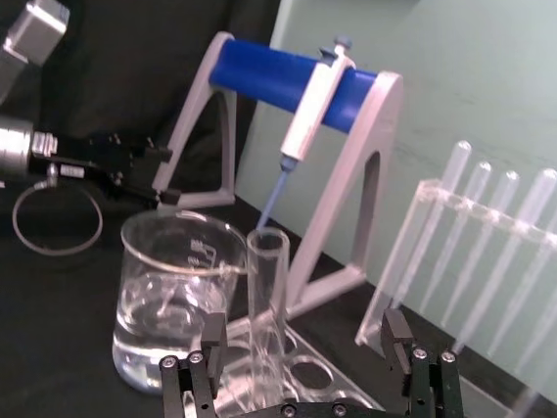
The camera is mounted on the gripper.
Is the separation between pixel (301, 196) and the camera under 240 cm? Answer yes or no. yes
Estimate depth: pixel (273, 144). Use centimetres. approx. 106.3 cm
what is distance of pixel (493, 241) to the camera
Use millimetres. approx. 707 mm
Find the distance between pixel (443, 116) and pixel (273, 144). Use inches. approx. 18.2 in
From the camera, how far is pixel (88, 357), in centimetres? approx. 31.8 cm
